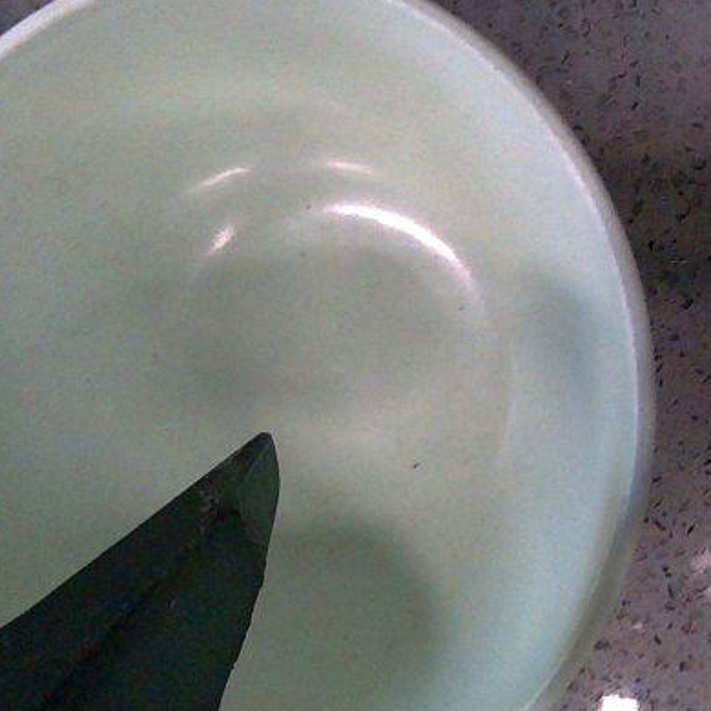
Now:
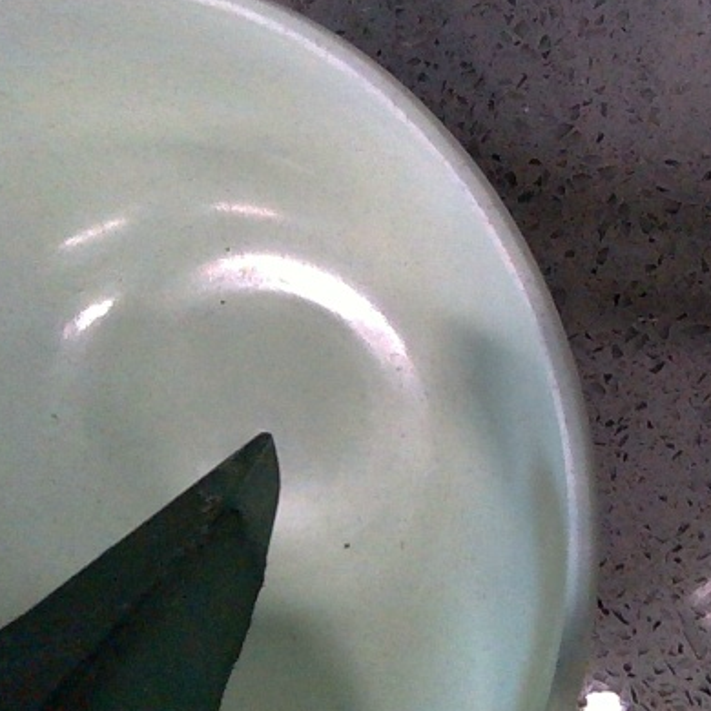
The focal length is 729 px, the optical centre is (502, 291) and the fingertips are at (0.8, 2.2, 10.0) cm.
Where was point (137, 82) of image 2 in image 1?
[245, 56]
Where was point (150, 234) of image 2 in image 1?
[247, 191]
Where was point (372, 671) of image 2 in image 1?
[443, 570]
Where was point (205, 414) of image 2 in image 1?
[288, 354]
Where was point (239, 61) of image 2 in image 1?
[347, 28]
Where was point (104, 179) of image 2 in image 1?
[209, 143]
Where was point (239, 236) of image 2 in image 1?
[331, 190]
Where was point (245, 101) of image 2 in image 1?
[344, 70]
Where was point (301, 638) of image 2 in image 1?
[376, 546]
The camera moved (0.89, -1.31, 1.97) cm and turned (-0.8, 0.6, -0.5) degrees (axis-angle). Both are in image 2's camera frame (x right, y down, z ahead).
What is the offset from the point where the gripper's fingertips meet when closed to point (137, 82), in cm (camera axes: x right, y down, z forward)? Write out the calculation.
Same point in image 1: (245, 56)
Lens distortion: small
With the camera's turn undone = (245, 56) rotated by (0.8, -0.6, 0.5) degrees = (237, 42)
Shift in x = 237 - 137 = 100 px
Pixels from centre = 237 - 502 = -265 px
Depth = (focal length * move right - pixels from centre * move ahead) / shift = (729 * 0.89 - (-265) * 1.97) / 100 = (648.81 - (-522.05)) / 100 = 1170.86 / 100 = 11.7 cm
Right of the camera = (x - centre x) * depth / focal length = (137 - 502) * 11.7 / 729 = -5.9 cm
Down from the camera = (y - centre y) * depth / focal length = (82 - 291) * 11.7 / 729 = -3.4 cm
Offset = (right, down, depth) - fingertips = (-5.9, -3.4, 11.7) - (0.8, 2.2, 10.0) = (-6.7, -5.6, 1.7) cm
If I closed now, would that point be between the fingertips? no
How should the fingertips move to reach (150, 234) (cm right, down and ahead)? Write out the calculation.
Same point in image 1: (247, 191)
Lens distortion: small
With the camera's turn undone = (247, 191) rotated by (0.8, -0.6, 0.5) degrees = (239, 178)
Shift in x = 239 - 150 = 89 px
Pixels from centre = 239 - 502 = -263 px
Depth = (focal length * move right - pixels from centre * move ahead) / shift = (729 * 0.89 - (-263) * 1.97) / 89 = (648.81 - (-518.11)) / 89 = 1166.92 / 89 = 13.1 cm
Right of the camera = (x - centre x) * depth / focal length = (150 - 502) * 13.1 / 729 = -6.3 cm
Down from the camera = (y - centre y) * depth / focal length = (234 - 291) * 13.1 / 729 = -1.0 cm
Offset = (right, down, depth) - fingertips = (-6.3, -1.0, 13.1) - (0.8, 2.2, 10.0) = (-7.1, -3.2, 3.1) cm
If I closed now, would that point be between the fingertips? no
